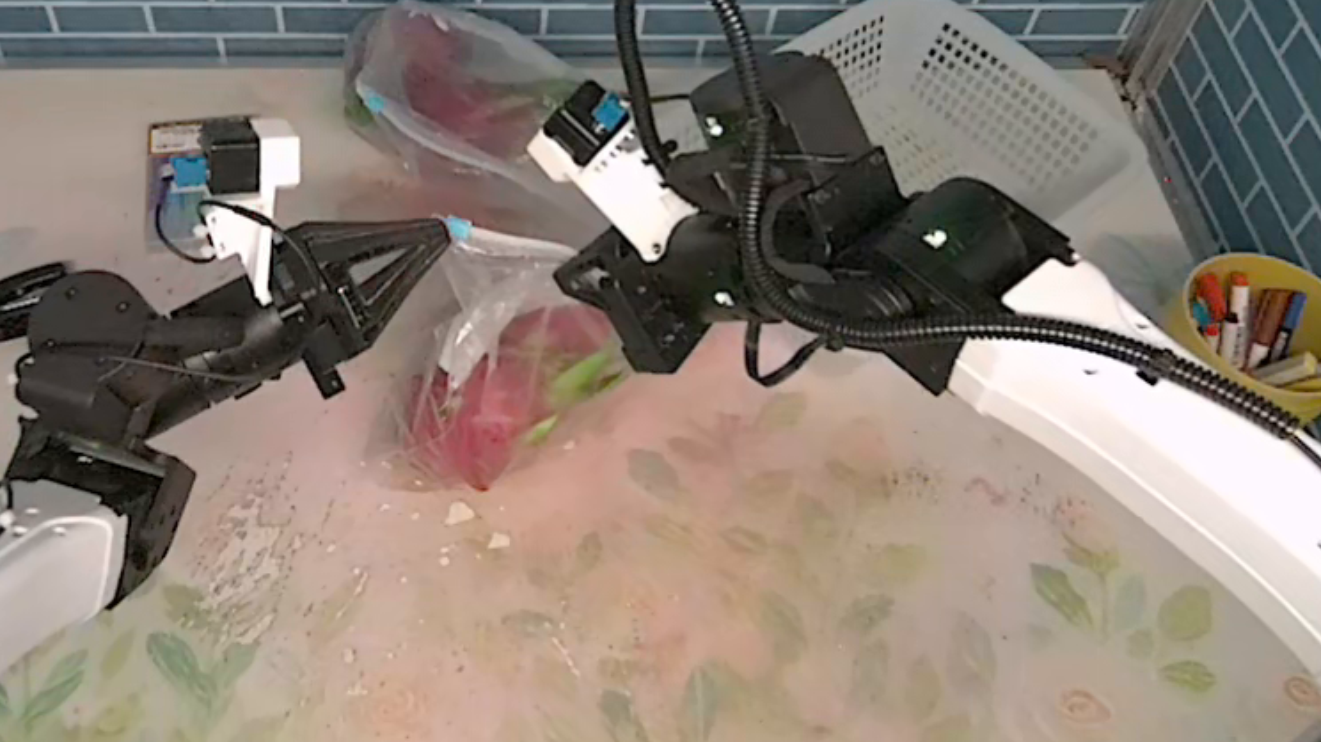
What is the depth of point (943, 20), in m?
1.149
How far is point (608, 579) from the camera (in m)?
0.917
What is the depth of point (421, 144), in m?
0.969
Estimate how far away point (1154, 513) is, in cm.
49.4
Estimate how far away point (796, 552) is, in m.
0.932
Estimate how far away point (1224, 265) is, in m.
0.912
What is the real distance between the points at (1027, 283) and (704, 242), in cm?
16.9
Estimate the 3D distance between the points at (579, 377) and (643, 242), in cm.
21.1
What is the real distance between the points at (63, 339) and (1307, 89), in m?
0.968
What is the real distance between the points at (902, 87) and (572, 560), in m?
0.548
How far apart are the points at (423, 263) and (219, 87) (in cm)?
56.6
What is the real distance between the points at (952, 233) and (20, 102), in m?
0.914
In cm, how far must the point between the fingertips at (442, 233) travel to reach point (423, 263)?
2.0
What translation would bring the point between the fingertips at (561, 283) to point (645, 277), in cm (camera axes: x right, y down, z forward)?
3.6, -1.0, -9.6
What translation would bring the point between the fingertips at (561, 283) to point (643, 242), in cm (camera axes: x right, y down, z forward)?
3.5, -2.9, -9.8
